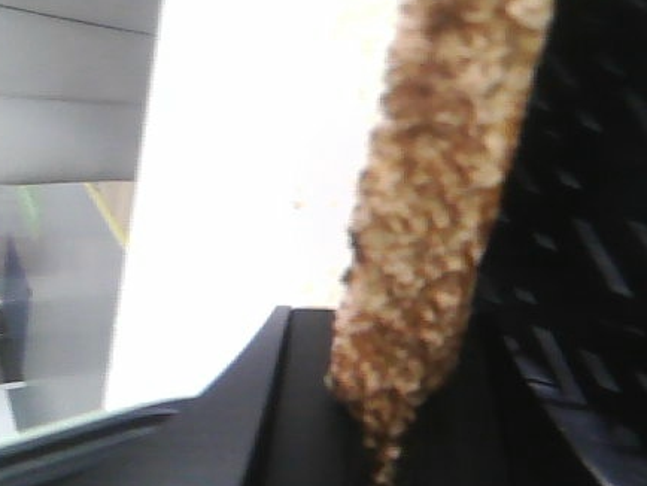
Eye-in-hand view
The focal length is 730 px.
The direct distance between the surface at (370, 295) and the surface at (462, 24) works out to 3 cm.
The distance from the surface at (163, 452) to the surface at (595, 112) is 10 cm.
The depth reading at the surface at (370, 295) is 8 cm.
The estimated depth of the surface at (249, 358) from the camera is 10 cm.
